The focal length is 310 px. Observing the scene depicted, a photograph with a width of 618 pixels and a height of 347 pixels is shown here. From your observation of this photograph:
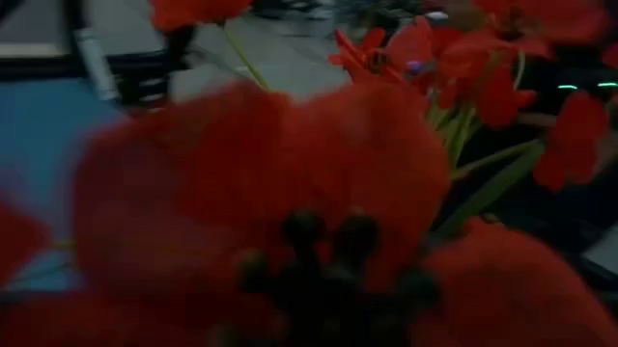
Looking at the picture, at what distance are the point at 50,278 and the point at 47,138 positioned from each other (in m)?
0.288

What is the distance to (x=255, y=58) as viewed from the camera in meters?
3.351

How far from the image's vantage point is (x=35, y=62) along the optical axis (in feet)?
2.190

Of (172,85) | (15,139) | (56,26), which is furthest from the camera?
(172,85)

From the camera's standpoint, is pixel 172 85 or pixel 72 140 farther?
pixel 172 85

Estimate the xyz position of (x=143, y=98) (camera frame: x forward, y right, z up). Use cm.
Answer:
(83.4, -45.0, 20.9)

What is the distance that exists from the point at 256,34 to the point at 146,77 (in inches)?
141.79

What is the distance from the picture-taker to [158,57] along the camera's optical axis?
857 millimetres

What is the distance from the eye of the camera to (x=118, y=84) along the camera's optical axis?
765 millimetres

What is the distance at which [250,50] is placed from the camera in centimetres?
349.0

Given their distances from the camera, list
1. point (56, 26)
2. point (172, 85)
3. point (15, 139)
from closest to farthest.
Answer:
point (15, 139), point (56, 26), point (172, 85)

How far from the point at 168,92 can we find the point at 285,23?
4504 millimetres

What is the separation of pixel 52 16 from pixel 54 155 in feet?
1.176

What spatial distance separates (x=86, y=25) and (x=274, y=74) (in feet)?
8.471

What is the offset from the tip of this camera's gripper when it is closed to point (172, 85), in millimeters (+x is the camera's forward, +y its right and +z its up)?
(773, -403, 278)

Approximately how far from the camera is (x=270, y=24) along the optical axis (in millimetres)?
4594

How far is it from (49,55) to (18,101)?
0.647 feet

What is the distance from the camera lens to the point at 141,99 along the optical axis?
831 millimetres

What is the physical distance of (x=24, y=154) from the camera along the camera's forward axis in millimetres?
484

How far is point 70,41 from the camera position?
0.660m

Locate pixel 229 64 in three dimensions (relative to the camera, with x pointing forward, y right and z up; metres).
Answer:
(3.112, -0.816, 1.124)

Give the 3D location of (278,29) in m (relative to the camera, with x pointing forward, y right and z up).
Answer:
(4.455, -0.464, 2.109)

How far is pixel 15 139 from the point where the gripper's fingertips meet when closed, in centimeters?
63.4
